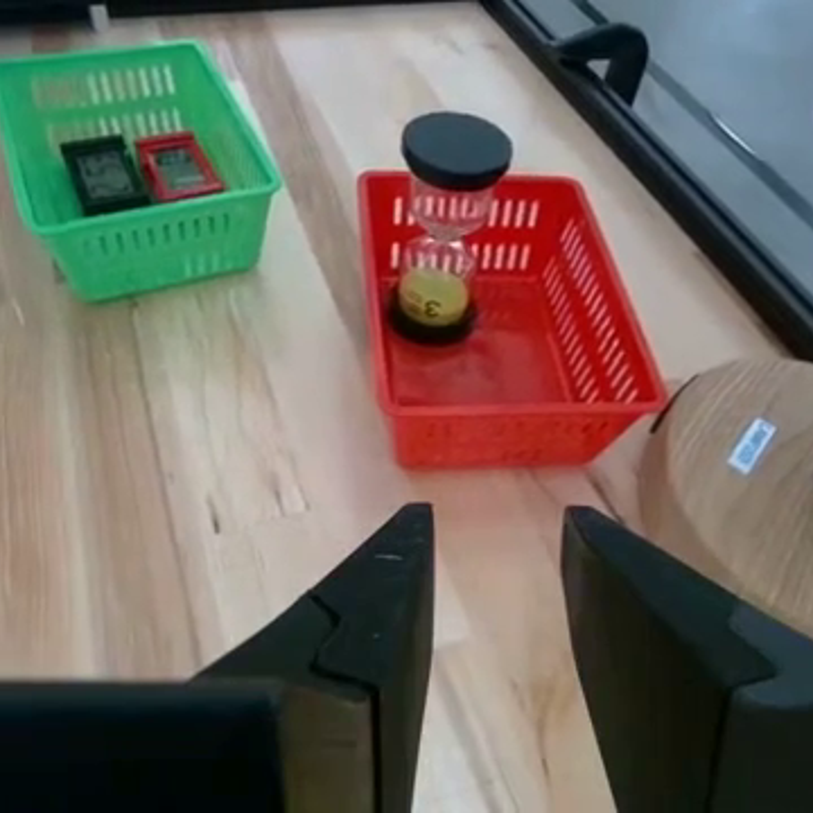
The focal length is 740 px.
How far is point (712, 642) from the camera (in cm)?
6.5
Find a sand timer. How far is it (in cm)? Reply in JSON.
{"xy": [457, 147], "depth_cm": 30.1}
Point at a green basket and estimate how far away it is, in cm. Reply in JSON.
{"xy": [136, 91], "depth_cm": 42.2}
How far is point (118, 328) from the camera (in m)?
0.352
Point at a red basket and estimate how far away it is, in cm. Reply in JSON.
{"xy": [561, 339], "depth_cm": 37.2}
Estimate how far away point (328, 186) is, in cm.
44.4
